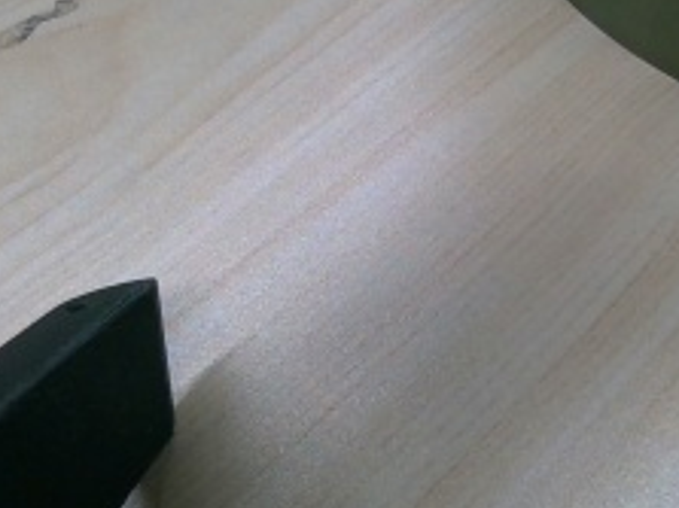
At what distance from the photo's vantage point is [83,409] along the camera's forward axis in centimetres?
7.0

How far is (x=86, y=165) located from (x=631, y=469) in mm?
104

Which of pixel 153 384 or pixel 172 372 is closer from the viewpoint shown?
pixel 153 384

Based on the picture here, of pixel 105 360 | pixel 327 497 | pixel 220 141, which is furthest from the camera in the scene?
pixel 220 141

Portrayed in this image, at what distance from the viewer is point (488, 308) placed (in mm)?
104

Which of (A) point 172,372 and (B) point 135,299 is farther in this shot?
(A) point 172,372

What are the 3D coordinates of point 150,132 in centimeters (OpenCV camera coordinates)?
(-3.4, -2.2, 12.7)

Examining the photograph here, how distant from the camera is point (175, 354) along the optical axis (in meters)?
0.107

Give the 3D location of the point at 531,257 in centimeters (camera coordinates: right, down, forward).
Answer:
(3.2, 0.0, 10.7)

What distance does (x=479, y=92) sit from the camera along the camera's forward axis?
0.123m

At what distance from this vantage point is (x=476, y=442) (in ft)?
0.310

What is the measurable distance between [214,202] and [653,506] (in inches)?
3.34

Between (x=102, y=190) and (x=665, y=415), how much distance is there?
0.101 metres

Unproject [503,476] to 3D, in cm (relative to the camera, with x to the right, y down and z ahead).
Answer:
(2.4, 3.2, 9.2)

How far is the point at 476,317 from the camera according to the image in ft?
0.338

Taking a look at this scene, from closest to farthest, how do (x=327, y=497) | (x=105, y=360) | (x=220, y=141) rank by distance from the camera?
(x=105, y=360), (x=327, y=497), (x=220, y=141)

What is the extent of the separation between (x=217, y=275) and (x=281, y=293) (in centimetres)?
1.1

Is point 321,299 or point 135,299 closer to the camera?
point 135,299

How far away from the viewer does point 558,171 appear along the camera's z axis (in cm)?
11.3

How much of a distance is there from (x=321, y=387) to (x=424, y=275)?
24 mm

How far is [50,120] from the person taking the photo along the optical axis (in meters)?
0.131

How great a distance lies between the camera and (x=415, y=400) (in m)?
0.099

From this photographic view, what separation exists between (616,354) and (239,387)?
5.8 centimetres
